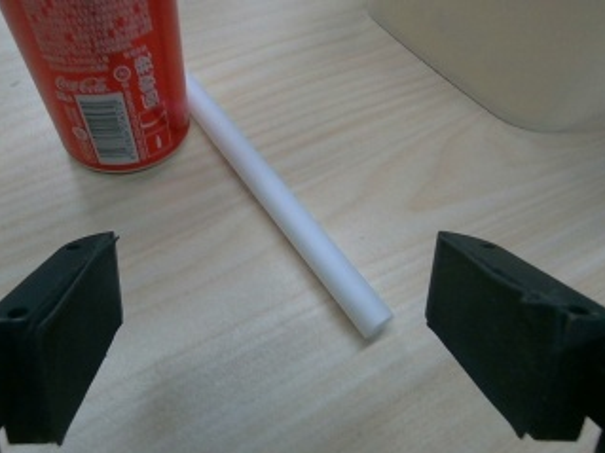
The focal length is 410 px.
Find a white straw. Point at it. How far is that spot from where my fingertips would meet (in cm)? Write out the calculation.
Where the fingertips would meet: at (279, 255), depth ≈ 11.4 cm
White straw: at (289, 217), depth ≈ 15.3 cm
Forward = object depth − fingertip depth = 15.3 − 11.4 = 3.9 cm
Right of the fingertips ≈ 0.7 cm
Down from the fingertips ≈ -1.1 cm
Straight-line distance = √(forward² + right² + down²) = √(3.9² + 0.7² + (-1.1)²) = 4.1 cm
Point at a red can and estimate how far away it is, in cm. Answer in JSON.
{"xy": [105, 80], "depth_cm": 13.4}
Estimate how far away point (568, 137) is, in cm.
19.5
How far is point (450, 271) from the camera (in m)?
0.087
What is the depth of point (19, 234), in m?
0.157
